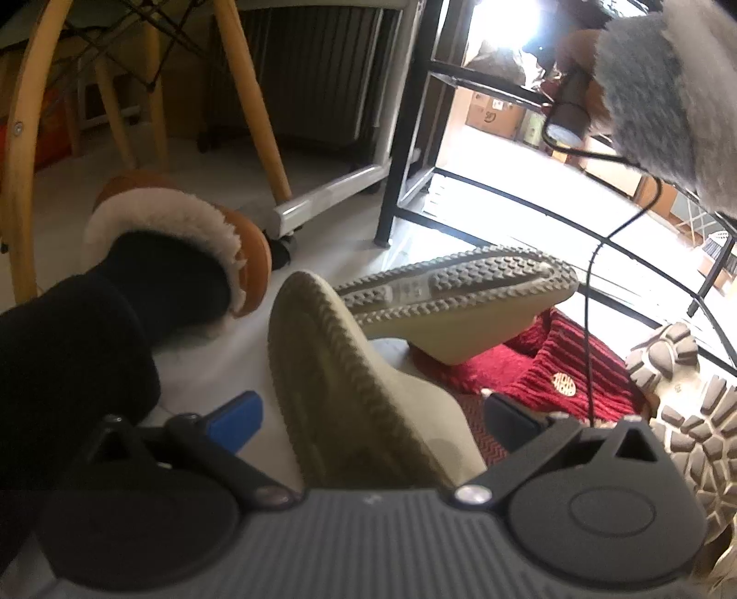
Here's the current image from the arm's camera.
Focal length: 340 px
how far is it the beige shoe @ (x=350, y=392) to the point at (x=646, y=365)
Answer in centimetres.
32.6 cm
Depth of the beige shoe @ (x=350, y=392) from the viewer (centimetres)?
16.8 cm
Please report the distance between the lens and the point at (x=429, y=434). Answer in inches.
5.6 in
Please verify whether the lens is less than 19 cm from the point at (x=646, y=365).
no
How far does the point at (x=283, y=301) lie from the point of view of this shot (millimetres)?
241 mm
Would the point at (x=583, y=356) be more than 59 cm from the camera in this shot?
no
